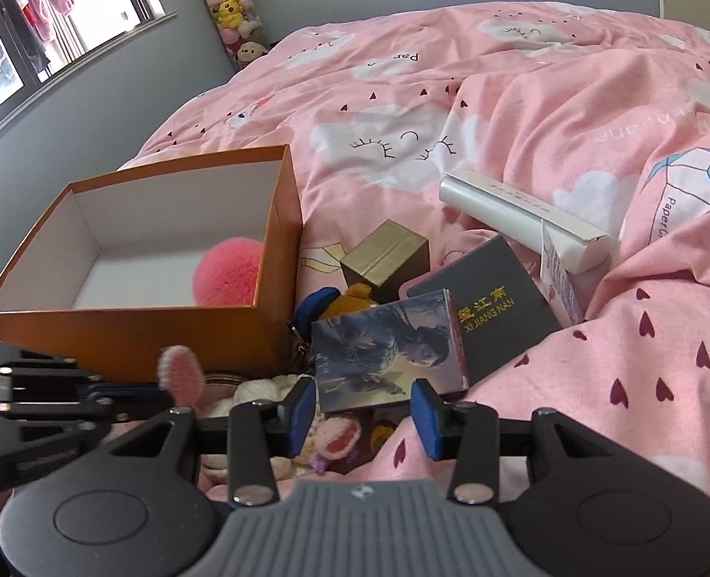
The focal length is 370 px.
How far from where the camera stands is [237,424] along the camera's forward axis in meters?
0.084

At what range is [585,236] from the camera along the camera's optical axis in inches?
9.23

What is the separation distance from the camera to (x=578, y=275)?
0.245 m

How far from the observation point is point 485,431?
0.268ft

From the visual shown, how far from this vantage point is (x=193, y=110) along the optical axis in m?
0.821

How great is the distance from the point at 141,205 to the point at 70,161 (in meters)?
1.313

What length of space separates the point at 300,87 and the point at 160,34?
5.204ft

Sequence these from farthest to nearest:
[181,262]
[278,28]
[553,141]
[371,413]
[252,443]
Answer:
1. [278,28]
2. [181,262]
3. [553,141]
4. [371,413]
5. [252,443]

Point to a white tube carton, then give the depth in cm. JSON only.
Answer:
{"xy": [521, 219], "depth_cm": 27.1}

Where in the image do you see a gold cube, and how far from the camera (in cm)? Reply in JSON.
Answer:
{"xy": [386, 259], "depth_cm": 28.3}

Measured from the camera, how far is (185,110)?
82.5 centimetres

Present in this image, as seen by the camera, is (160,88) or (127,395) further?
(160,88)

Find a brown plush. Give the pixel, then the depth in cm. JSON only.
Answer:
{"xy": [359, 296], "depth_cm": 26.9}

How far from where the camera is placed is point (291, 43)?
1.070 meters

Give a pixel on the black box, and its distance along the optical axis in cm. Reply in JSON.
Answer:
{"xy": [491, 306], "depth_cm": 22.0}

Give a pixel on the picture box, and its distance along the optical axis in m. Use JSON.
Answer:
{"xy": [389, 349], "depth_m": 0.210}

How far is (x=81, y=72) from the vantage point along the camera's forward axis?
3.721ft

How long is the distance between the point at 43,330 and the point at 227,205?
0.251 m

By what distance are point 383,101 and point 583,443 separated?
1.694 ft

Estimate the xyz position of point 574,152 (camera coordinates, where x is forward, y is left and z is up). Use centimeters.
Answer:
(29.2, -20.5, 12.9)

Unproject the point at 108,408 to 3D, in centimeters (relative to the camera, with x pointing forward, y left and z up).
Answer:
(15.9, 13.0, -6.2)

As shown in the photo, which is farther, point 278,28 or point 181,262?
point 278,28
